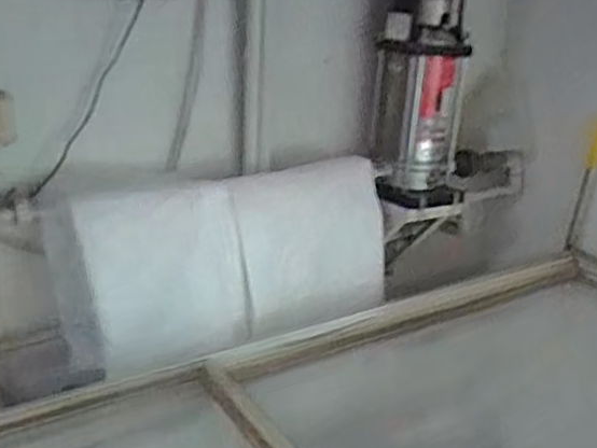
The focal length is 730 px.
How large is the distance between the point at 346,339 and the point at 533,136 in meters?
0.664

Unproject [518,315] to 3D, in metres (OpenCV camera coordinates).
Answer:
(0.442, 0.182, 1.453)

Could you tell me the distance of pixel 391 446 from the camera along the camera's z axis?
139.3 cm

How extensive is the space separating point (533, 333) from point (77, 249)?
2.945ft

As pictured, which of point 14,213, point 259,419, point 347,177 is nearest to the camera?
point 259,419

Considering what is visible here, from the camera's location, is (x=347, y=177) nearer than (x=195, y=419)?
No

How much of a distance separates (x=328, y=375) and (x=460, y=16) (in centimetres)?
74.7

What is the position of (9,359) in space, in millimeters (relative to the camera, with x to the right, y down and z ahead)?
(-489, 229, 1232)

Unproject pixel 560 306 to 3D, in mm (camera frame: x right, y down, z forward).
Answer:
(529, 166, 1460)

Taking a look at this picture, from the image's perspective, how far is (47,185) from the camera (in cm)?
116.8

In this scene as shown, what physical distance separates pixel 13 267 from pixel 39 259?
0.156ft

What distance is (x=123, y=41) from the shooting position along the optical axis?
3.872 feet

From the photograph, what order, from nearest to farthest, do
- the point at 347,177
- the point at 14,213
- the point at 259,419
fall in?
the point at 259,419 < the point at 14,213 < the point at 347,177

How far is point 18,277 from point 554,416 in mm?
1038

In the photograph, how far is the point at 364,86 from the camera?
151.8cm

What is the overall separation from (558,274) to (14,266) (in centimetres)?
103.4

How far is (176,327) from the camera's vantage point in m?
1.280

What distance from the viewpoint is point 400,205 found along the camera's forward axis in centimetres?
142.8

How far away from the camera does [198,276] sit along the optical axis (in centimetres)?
127.6

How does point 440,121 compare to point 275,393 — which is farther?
point 440,121

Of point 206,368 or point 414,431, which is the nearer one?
point 206,368

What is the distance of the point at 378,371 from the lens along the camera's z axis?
4.265 feet

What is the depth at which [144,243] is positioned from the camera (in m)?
1.215
